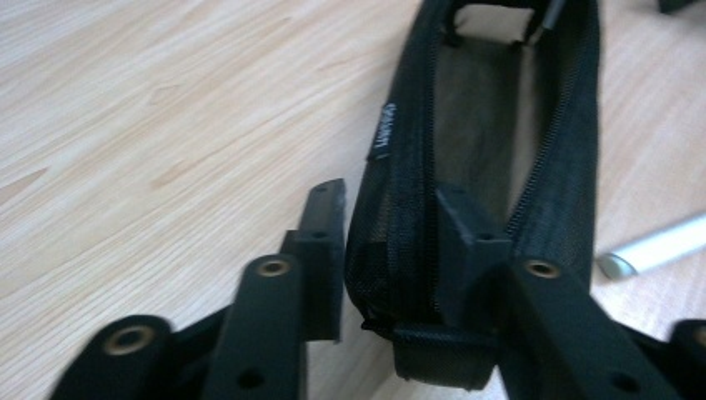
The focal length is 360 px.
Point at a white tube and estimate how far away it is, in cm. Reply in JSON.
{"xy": [668, 245], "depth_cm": 15.3}
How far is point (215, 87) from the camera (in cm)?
22.1
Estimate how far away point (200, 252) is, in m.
0.164
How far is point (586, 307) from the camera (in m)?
0.061
